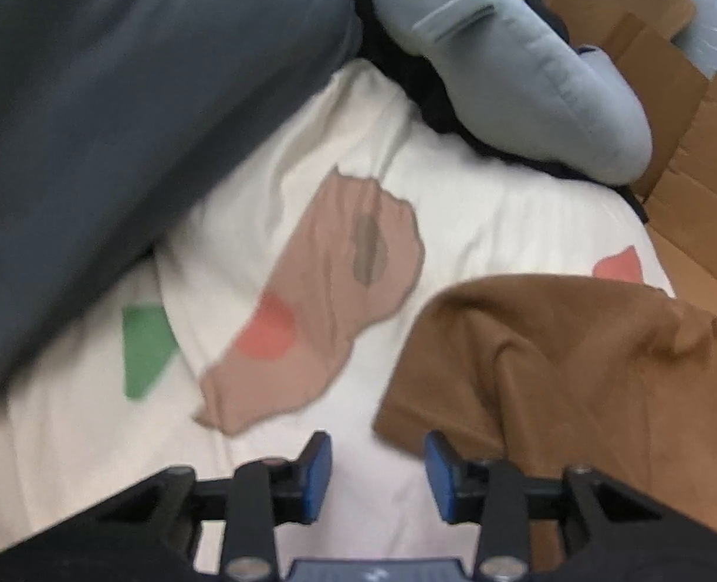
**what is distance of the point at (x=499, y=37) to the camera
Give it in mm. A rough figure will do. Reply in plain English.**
As far as I can tell, the point at (x=499, y=37) is 204 mm from the camera.

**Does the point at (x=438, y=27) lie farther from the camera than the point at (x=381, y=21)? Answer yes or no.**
no

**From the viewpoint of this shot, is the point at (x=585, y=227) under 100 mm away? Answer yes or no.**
no

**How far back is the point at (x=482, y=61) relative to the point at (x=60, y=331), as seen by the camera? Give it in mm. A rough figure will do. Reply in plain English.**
The extra depth of the point at (x=482, y=61) over the point at (x=60, y=331) is 33 mm.

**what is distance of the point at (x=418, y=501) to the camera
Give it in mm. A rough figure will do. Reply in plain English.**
Relative to the camera, the point at (x=418, y=501) sits at a depth of 159 mm.

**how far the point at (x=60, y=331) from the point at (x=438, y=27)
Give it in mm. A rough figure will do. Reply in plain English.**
distance from the point at (x=60, y=331) to the point at (x=438, y=27) is roughly 247 mm

